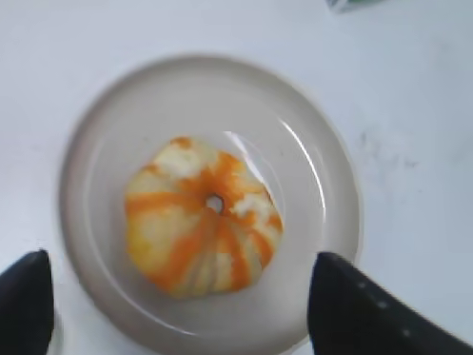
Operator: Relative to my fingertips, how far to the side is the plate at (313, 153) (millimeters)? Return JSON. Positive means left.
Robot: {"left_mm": -109}
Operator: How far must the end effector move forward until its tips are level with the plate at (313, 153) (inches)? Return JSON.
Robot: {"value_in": 10.0}
